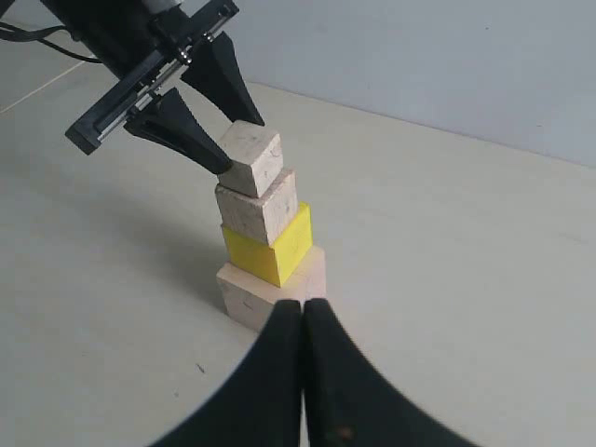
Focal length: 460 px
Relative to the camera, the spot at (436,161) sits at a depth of 0.670 m.
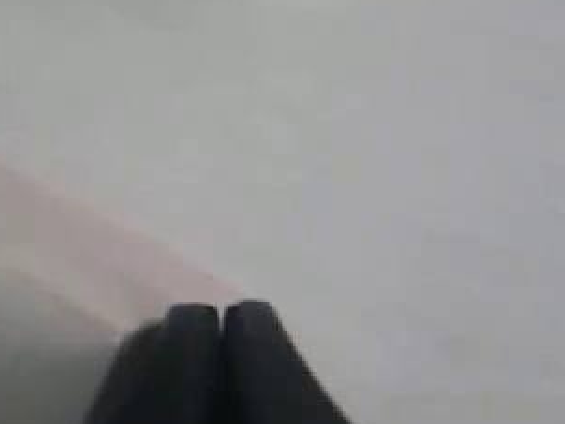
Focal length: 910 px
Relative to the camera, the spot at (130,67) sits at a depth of 0.197 m.
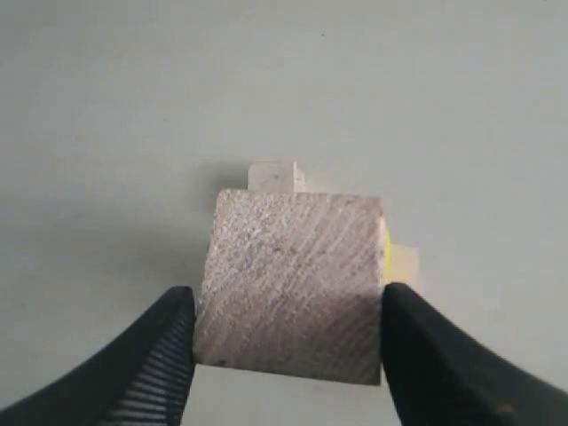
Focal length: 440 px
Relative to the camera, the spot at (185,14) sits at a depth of 0.512 m.
